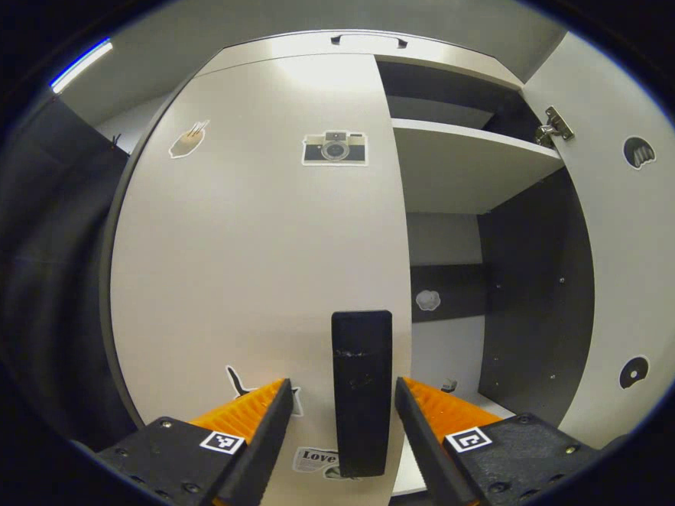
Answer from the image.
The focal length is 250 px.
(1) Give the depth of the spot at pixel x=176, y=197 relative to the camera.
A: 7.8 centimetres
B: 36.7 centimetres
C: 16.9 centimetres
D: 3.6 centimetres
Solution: C: 16.9 centimetres
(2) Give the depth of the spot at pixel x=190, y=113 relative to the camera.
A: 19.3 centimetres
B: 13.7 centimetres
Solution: A: 19.3 centimetres
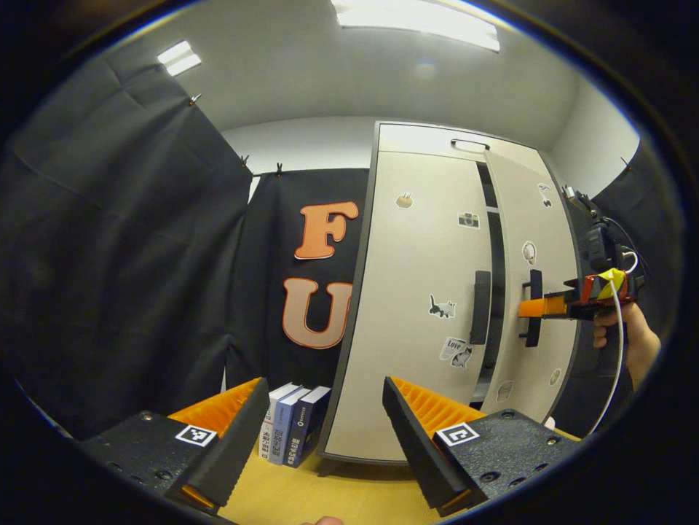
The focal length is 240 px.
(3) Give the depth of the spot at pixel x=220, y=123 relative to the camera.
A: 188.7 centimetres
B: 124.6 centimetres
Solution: A: 188.7 centimetres
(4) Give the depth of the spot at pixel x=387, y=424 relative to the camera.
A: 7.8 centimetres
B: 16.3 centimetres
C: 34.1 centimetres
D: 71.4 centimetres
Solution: C: 34.1 centimetres
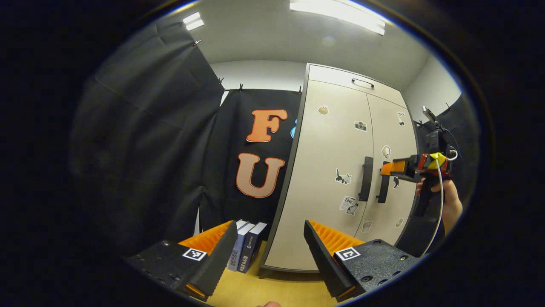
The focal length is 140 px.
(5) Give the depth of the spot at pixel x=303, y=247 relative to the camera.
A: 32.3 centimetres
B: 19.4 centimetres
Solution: A: 32.3 centimetres
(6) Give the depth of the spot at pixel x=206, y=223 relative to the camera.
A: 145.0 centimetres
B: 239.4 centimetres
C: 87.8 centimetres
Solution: C: 87.8 centimetres
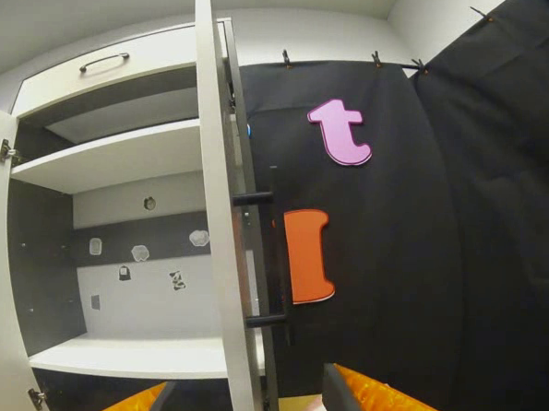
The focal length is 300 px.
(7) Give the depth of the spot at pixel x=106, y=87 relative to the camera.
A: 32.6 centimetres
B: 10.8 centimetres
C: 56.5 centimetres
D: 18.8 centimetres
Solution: A: 32.6 centimetres
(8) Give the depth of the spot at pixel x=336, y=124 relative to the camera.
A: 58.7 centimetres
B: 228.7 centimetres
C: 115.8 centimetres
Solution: A: 58.7 centimetres
